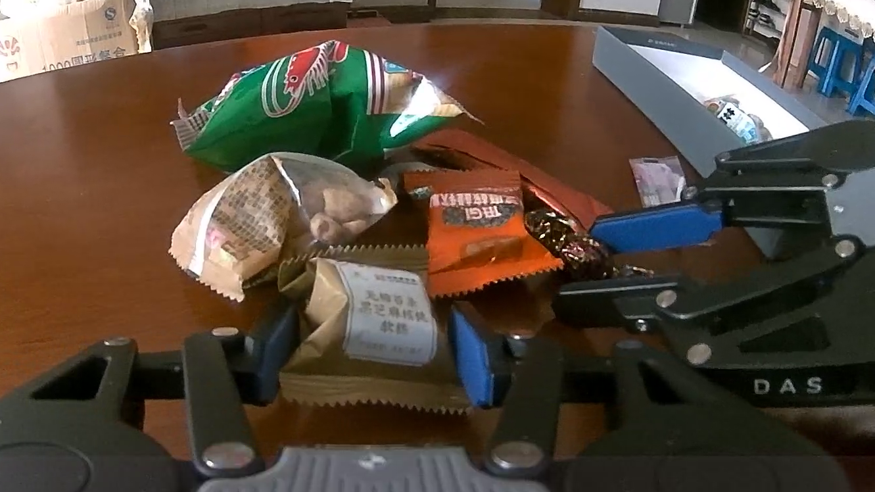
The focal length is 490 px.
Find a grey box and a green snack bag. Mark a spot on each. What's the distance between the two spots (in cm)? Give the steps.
Grey box: at (680, 116), depth ≈ 29.4 cm
Green snack bag: at (336, 101), depth ≈ 21.7 cm
Gap across the image ≈ 23.4 cm
Depth gap = 29.4 − 21.7 = 7.7 cm
Straight-line distance = √(gap across the image² + depth gap²) = √(23.4² + 7.7²) = 24.6 cm
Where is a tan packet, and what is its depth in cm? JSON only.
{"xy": [340, 363], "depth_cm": 13.1}
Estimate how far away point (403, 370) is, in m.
0.134
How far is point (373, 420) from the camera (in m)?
0.144
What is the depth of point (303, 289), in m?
0.148
